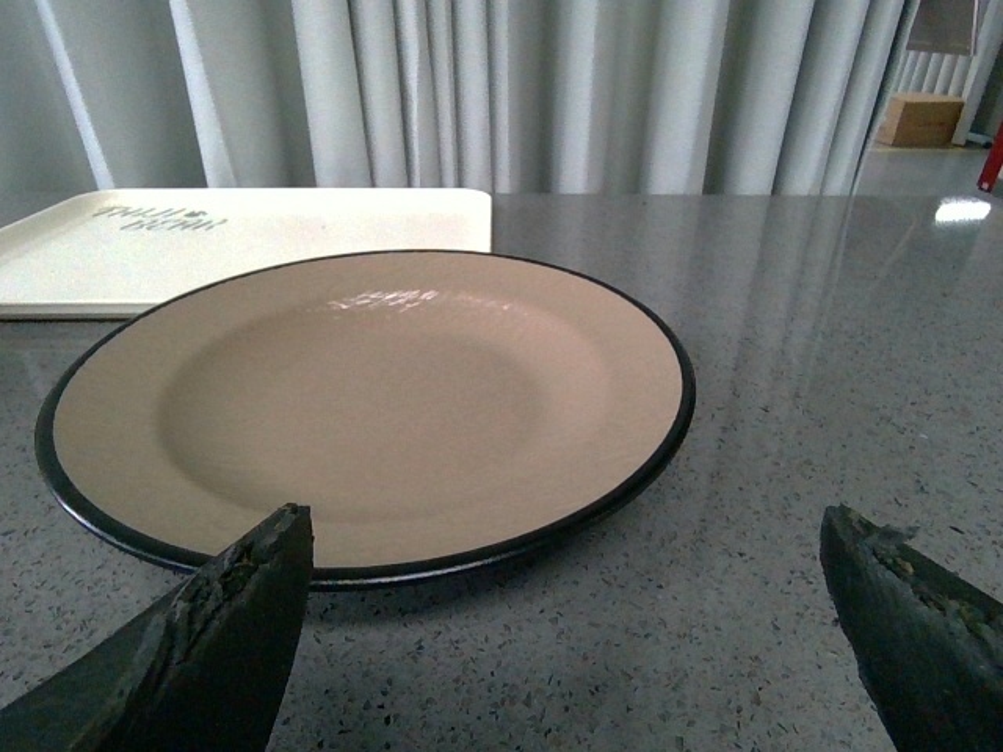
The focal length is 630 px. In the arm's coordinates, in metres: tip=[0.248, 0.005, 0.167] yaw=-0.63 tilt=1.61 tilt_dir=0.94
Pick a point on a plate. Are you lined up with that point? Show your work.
Plate: pixel (392, 408)
Going straight down, the gripper lands: below the image
Error right in the image ≈ -0.057 m
Error up in the image ≈ 0.153 m
Image right, in the arm's axes = (cos(yaw), sin(yaw)) = (cos(-0.63), sin(-0.63)) = (0.808, -0.589)
Image up, in the arm's axes = (-sin(yaw), cos(yaw)) = (0.589, 0.808)
Move = error right × image right + error up × image up = -0.057 × (0.808, -0.589) + 0.153 × (0.589, 0.808) = (0.044, 0.157) m
Target = tip + move = (0.248, 0.005) + (0.044, 0.157) = (0.292, 0.162) m
Distance to move = √(0.044² + 0.157²) = 0.163 m
Lined up (within 0.02 m)? 0.163 ≥ 0.02, so no
